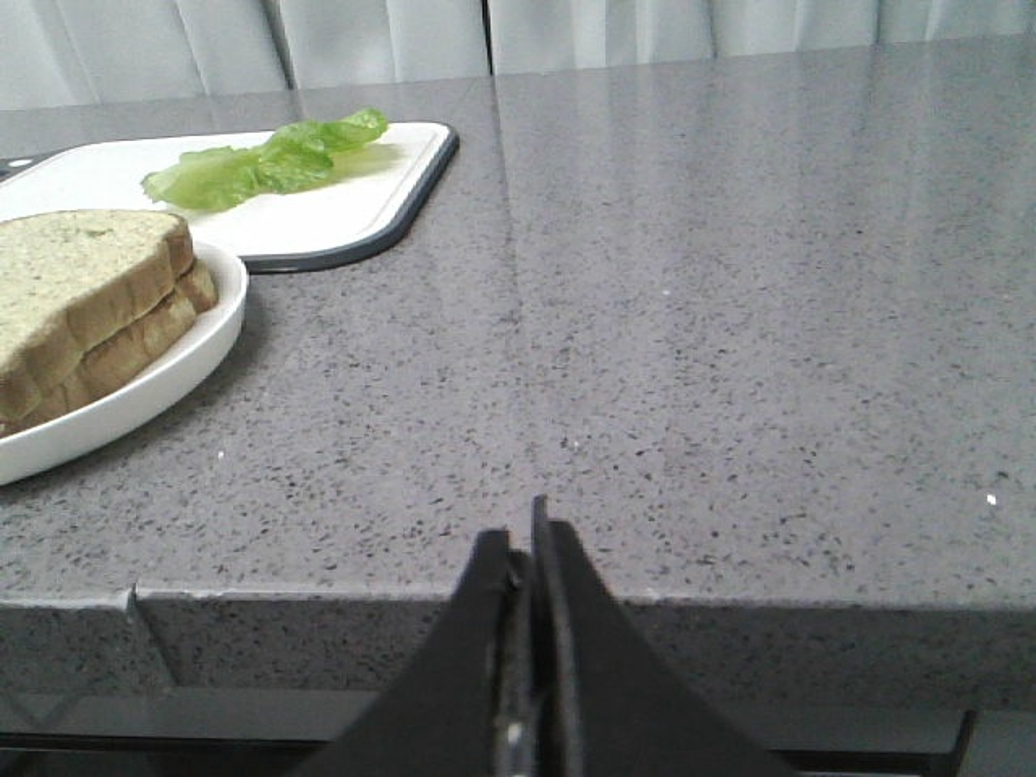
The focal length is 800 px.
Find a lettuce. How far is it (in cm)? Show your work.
Location: (214, 178)
Endpoints: (147, 194), (380, 136)
Size in pixels = √((380 - 147)² + (194 - 136)²) = 240 px
Real size ≈ 14.4 cm
Distance from the camera = focal length · real size / size in pixels = 800 · 14.4 / 240 = 48.0 cm
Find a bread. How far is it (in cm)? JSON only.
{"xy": [102, 287], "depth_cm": 28.6}
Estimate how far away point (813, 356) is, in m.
0.277
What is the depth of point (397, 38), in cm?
73.7
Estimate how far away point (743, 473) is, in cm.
22.8
